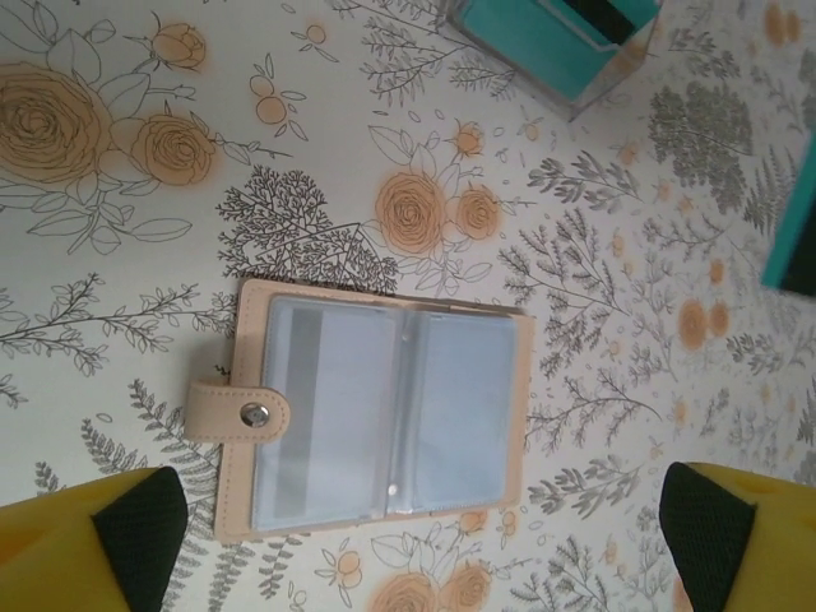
What's the distance between the gripper's fingertips and the teal credit card near (525, 31)? Around 24.4 cm.
Robot, how far are your fingertips from the metal snap near (253, 413)? Around 10.1 cm.
Which lies nearer to the arm's fingertips, the card holder near (400, 394) or the tan cover near (211, 426)? The tan cover.
